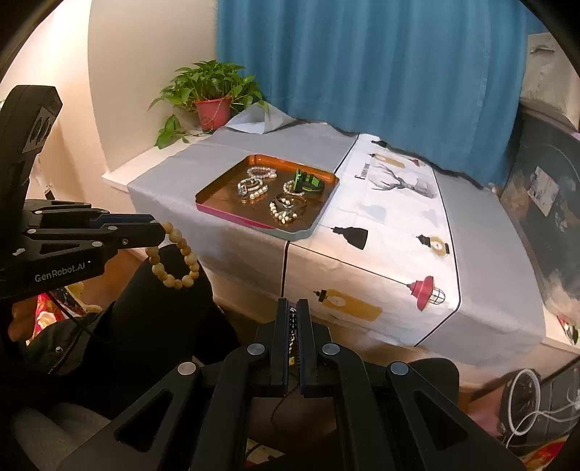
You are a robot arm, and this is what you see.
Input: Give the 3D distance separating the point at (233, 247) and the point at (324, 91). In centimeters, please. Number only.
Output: 74.3
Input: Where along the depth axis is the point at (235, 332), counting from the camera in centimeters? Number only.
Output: 71.5
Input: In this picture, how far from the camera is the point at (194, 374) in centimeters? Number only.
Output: 6.2
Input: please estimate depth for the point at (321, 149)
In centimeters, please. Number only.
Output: 66.5
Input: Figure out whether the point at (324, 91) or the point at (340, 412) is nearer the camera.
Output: point at (340, 412)
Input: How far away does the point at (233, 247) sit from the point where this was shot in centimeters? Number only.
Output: 42.7
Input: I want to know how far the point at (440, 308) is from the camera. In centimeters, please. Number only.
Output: 30.7
